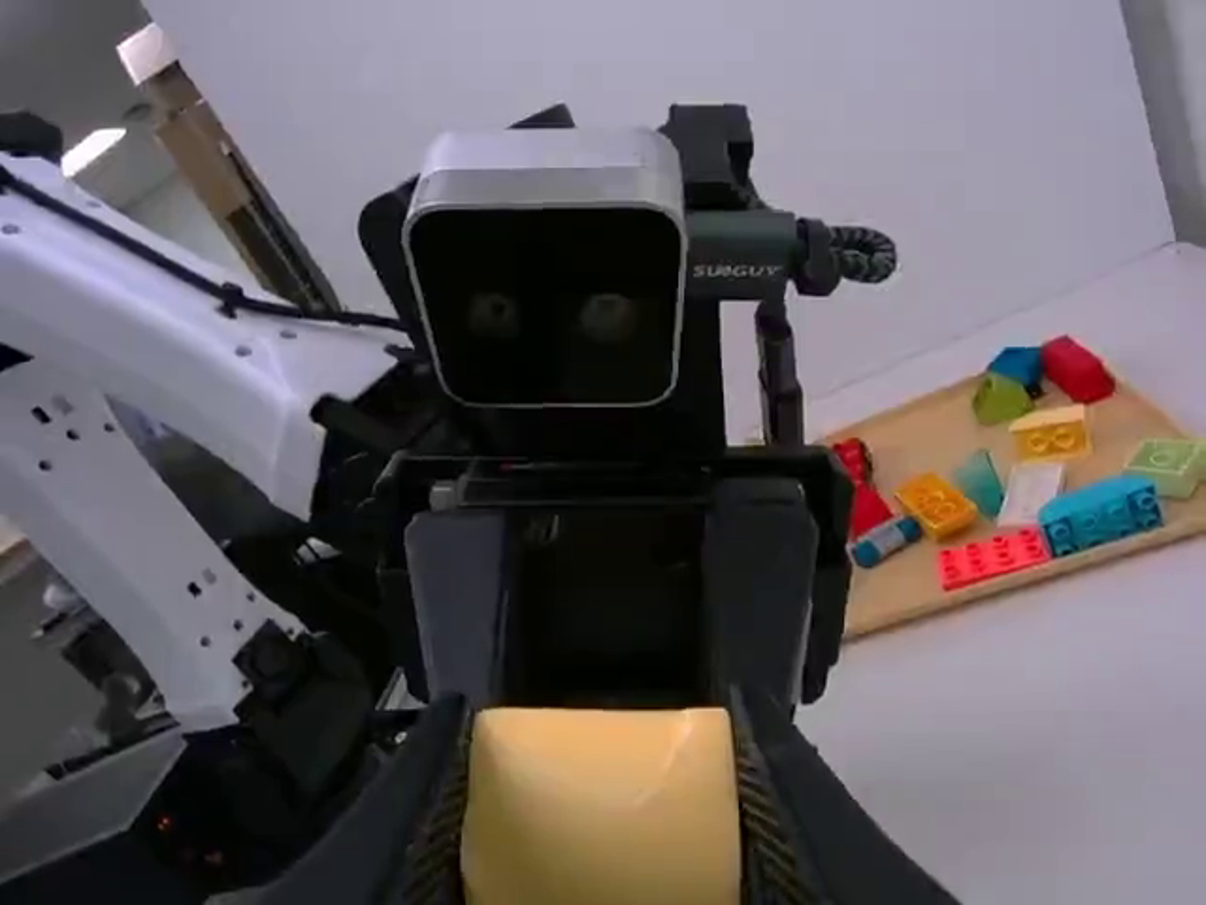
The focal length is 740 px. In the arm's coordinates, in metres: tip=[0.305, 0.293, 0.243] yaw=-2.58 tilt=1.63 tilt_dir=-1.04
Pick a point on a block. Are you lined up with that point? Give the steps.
Block: at (603, 813)
Going straight down, the gripper lands at: (610, 732)
Offset right in the picture: about -0.002 m
Offset up in the picture: about -0.012 m
Picture right, in the arm's axes = (cos(yaw), sin(yaw)) = (cos(-2.58), sin(-2.58)) = (-0.846, -0.533)
Picture up, in the arm's axes = (-sin(yaw), cos(yaw)) = (0.533, -0.846)
Move = offset right * picture right + offset up * picture up = -0.002 * (-0.846, -0.533) + (-0.012) * (0.533, -0.846) = (-0.005, 0.011) m
Target = tip + move = (0.305, 0.293) + (-0.005, 0.011) = (0.300, 0.304) m
Distance to move = sqrt((-0.005)^2 + 0.011^2) = 0.012 m
Lined up (within 0.02 m)? 0.012 < 0.02, so yes
